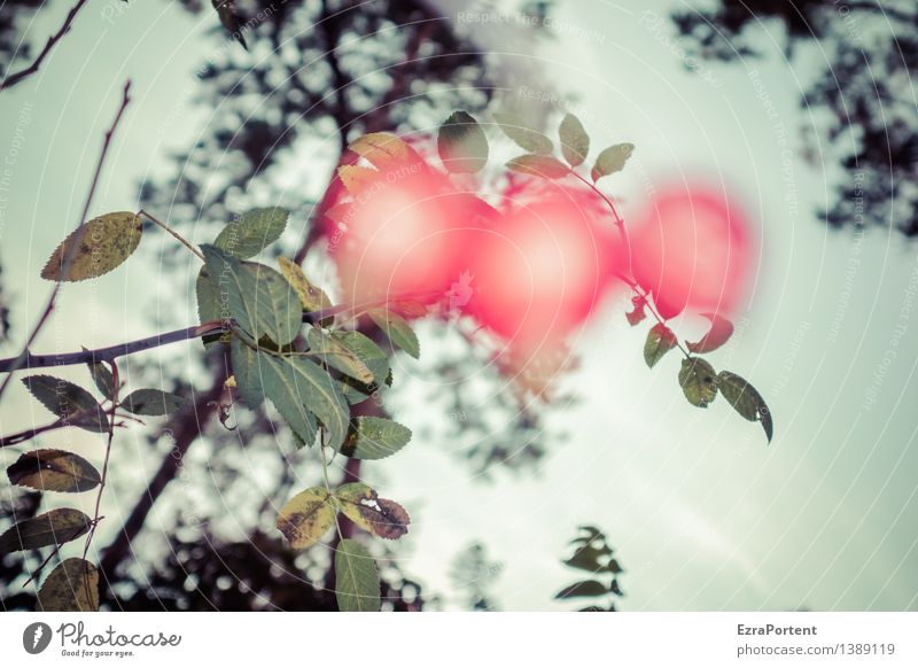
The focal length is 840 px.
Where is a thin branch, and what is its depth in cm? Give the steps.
Location: (106, 460)
Edge pixels: (90, 598), (117, 366)
Size in the image = √((117 − 90)² + (598 − 366)²) = 234 px
Physical size ≈ 7.3 cm
Depth = focal length × physical size ÷ size in the image = 840 × 7.3 ÷ 234 = 26.2 cm
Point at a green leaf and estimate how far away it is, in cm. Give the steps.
Location: (95, 247)
Edge pixels: (41, 277), (141, 222)
Size in the image = √((141 − 41)² + (277 − 222)²) = 114 px
Physical size ≈ 3.5 cm
Depth = focal length × physical size ÷ size in the image = 840 × 3.5 ÷ 114 = 25.8 cm
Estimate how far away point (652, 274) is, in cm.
29.8
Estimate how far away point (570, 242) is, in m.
0.36
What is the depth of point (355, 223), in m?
0.31
